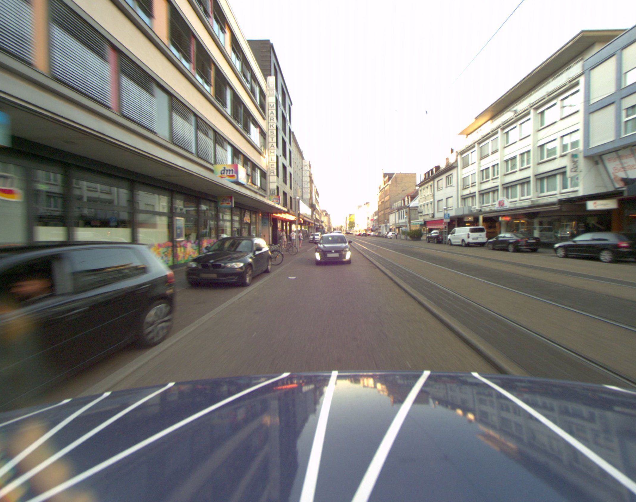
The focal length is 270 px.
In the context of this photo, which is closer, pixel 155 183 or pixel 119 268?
pixel 119 268

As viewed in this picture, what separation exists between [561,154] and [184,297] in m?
25.9

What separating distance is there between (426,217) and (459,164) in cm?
1487

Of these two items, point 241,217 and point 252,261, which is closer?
point 252,261

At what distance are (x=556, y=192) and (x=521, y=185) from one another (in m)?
4.10

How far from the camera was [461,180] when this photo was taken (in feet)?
113

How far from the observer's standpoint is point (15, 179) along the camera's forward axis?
19.4ft

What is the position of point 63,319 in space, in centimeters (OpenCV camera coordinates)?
(-239, 64, 278)

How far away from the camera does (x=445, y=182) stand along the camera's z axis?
128ft

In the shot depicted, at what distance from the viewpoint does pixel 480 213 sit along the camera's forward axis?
27398 mm

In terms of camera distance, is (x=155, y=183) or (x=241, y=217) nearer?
(x=155, y=183)

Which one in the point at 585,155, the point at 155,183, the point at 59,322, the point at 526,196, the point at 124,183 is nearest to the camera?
the point at 59,322

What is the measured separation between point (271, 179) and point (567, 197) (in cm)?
2411

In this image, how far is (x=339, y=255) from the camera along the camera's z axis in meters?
12.3

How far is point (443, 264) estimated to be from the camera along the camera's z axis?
39.1 ft

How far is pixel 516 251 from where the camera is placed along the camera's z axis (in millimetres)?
18123

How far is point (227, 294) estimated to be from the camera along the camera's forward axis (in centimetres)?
785

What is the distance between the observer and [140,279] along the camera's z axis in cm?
385

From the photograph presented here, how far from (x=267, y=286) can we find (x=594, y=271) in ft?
41.0

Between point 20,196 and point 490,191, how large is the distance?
35.9 meters

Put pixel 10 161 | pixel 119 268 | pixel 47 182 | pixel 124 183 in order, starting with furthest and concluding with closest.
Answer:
pixel 124 183, pixel 47 182, pixel 10 161, pixel 119 268

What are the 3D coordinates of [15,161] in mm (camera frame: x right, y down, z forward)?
(-6162, -1838, 5879)

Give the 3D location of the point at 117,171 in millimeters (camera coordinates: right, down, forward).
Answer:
(-5794, -2318, 8176)
